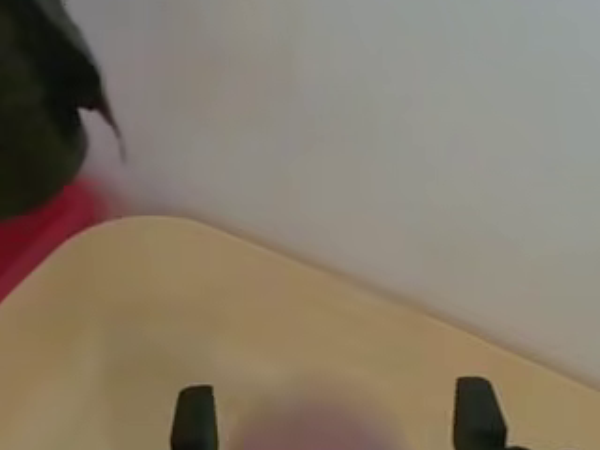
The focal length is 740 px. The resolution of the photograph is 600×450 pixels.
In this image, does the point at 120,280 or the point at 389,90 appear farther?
the point at 120,280

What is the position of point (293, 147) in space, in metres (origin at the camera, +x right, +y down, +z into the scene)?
(-0.003, -0.033, 0.316)

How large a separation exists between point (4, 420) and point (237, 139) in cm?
15.7

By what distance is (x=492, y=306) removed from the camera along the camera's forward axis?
12.81 inches

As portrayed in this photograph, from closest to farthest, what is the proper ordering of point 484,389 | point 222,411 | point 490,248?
point 484,389 < point 490,248 < point 222,411

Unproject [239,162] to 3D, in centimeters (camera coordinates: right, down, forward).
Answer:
(-2.7, -2.8, 33.4)

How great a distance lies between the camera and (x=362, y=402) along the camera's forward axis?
1.170ft

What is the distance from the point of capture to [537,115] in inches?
10.32

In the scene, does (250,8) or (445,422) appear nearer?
(250,8)

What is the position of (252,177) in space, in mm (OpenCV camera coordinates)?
(-22, -22, 337)

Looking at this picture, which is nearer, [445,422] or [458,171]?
[458,171]

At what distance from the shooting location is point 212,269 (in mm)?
343

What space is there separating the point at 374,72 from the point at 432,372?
0.138 metres

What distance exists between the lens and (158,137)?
345mm

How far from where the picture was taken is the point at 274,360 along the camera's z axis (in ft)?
1.202

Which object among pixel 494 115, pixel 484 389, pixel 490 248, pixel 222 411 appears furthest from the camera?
pixel 222 411

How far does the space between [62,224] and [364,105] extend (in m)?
0.144

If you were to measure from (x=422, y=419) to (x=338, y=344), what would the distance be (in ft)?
0.178

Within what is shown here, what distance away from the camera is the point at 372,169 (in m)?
0.306

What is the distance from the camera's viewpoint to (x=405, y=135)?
0.948 feet

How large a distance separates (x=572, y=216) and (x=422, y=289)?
0.080m

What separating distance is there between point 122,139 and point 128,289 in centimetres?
7.2

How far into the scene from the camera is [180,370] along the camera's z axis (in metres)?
0.363
